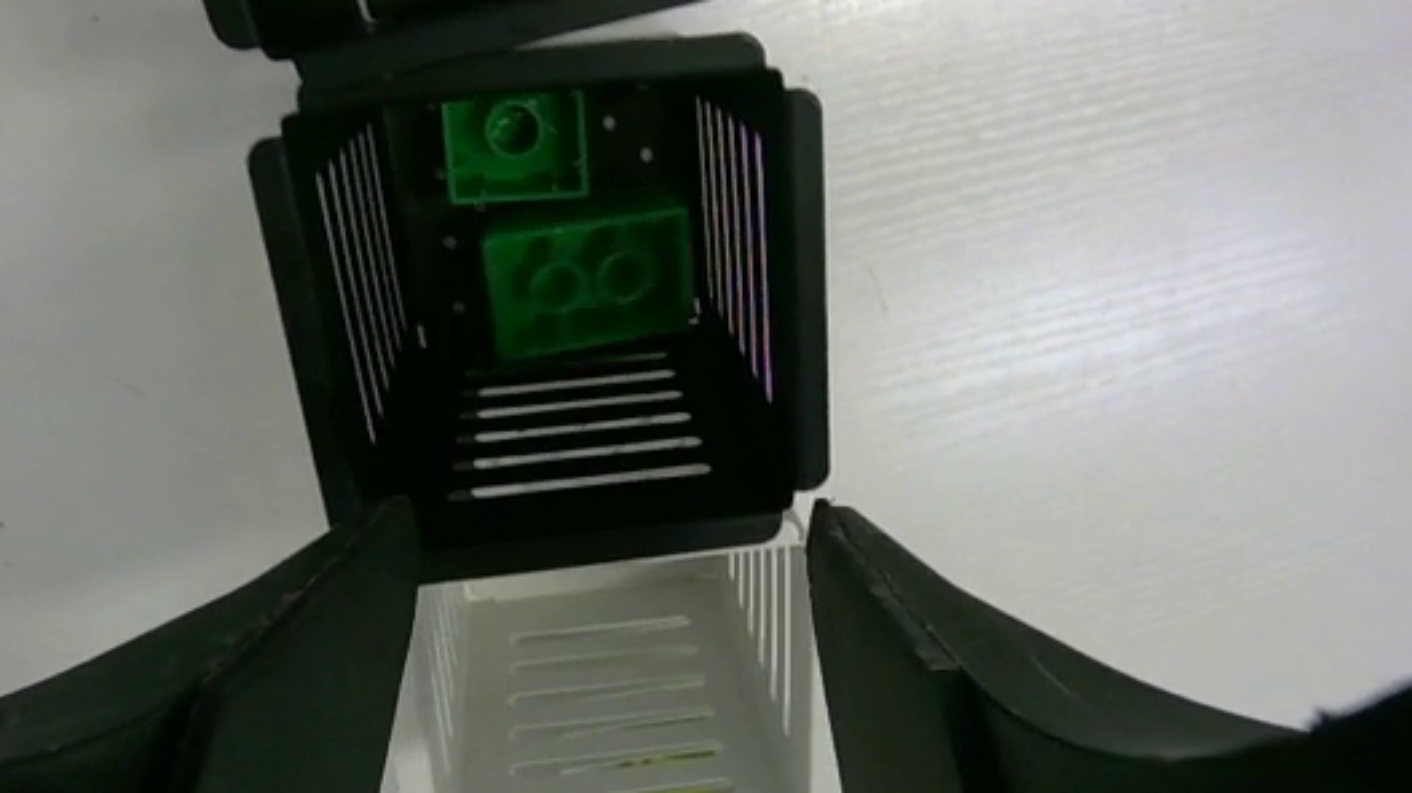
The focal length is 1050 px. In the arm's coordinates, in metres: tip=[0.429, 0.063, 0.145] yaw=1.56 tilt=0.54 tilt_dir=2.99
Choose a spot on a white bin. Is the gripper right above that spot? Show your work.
White bin: at (606, 719)
Where the gripper would land: (586, 325)
Gap right in the picture ≈ 0.002 m
Gap up in the picture ≈ -0.095 m
Picture right, in the arm's axes = (cos(yaw), sin(yaw)) = (cos(1.56), sin(1.56)) = (0.011, 1.000)
Picture up, in the arm's axes = (-sin(yaw), cos(yaw)) = (-1.000, 0.011)
Move = gap right · picture right + gap up · picture up = 0.002 · (0.011, 1.000) + (-0.095) · (-1.000, 0.011) = (0.095, 0.001) m
Goal = tip + move = (0.429, 0.063) + (0.095, 0.001) = (0.524, 0.064) m
Distance to move = √(0.095² + 0.001²) = 0.095 m
Lined up (within 0.02 m)? 0.095 ≥ 0.02, so no
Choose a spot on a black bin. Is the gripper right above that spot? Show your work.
Black bin: at (328, 287)
Where the gripper would land: (586, 325)
Gap right in the picture ≈ -0.043 m
Gap up in the picture ≈ 0.028 m
Picture right, in the arm's axes = (cos(yaw), sin(yaw)) = (cos(1.56), sin(1.56)) = (0.011, 1.000)
Picture up, in the arm's axes = (-sin(yaw), cos(yaw)) = (-1.000, 0.011)
Move = gap right · picture right + gap up · picture up = -0.043 · (0.011, 1.000) + 0.028 · (-1.000, 0.011) = (-0.028, -0.043) m
Goal = tip + move = (0.429, 0.063) + (-0.028, -0.043) = (0.401, 0.020) m
Distance to move = √((-0.028)² + (-0.043)²) = 0.051 m
Lined up (within 0.02 m)? 0.051 ≥ 0.02, so no
